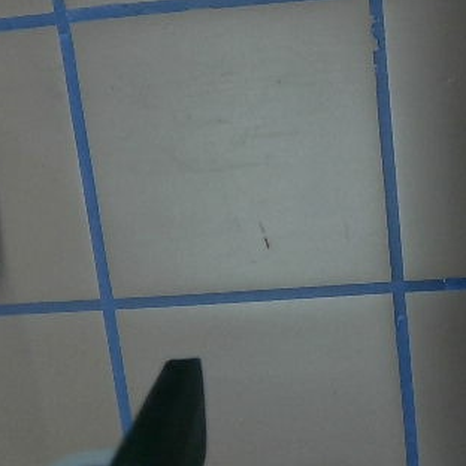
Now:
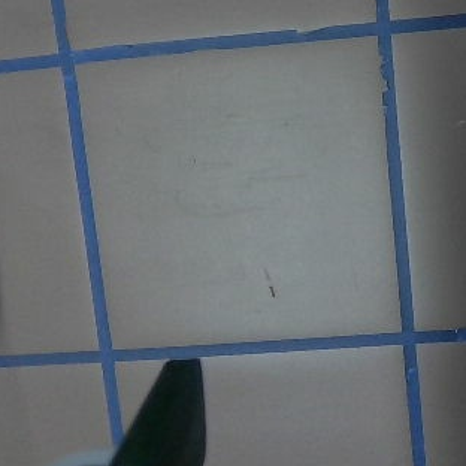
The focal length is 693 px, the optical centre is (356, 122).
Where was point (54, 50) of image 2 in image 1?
[49, 8]
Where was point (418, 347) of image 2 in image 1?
[408, 295]
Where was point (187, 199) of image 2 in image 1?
[183, 154]
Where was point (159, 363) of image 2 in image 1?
[158, 311]
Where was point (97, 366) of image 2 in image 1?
[99, 314]
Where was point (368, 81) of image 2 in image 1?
[359, 39]
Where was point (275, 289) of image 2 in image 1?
[269, 241]
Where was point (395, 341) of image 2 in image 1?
[384, 290]
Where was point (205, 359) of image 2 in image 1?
[202, 308]
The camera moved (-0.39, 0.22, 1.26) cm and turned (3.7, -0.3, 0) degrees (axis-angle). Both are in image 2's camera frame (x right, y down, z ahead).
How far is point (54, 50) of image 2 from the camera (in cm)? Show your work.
Same point in image 1: (49, 8)
Lens distortion: small
Without the rotation = (49, 8) rotated by (-3.7, 0.3, 0) degrees = (56, 54)
Shift in y = 54 - 50 = 4 px, too small to triangulate
Depth ~ 52.6 cm
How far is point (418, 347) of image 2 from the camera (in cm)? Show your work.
Same point in image 1: (408, 295)
Lens distortion: small
Without the rotation = (408, 295) rotated by (-3.7, 0.3, 0) degrees = (413, 343)
Shift in x = 413 - 418 = -5 px, too small to triangulate
Depth ~ 53.8 cm
